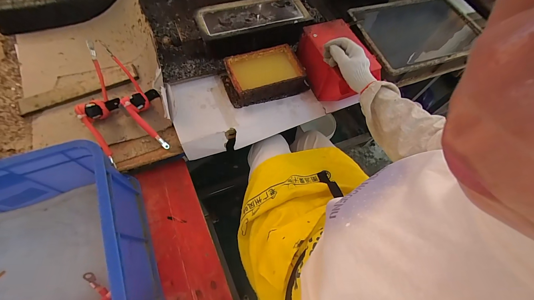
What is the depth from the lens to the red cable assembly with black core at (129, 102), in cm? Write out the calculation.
Edge pixels: (101, 42), (168, 149)
True span across the view ≈ 33.6 cm
Span in the image = √((168 - 101)² + (149 - 42)²) = 126 px
Focal length ≈ 240 px
Depth = focal length × true span / span in the image = 240 × 33.6 / 126 = 64.0 cm
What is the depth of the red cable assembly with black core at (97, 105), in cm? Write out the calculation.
Edge pixels: (92, 41), (109, 158)
True span across the view ≈ 29.8 cm
Span in the image = √((109 - 92)² + (158 - 41)²) = 118 px
Depth = focal length × true span / span in the image = 240 × 29.8 / 118 = 60.6 cm
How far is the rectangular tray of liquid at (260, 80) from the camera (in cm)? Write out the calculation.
Edge pixels: (224, 86), (303, 68)
True span across the view ≈ 23.1 cm
Span in the image = √((303 - 224)² + (86 - 68)²) = 81 px
Depth = focal length × true span / span in the image = 240 × 23.1 / 81 = 68.4 cm
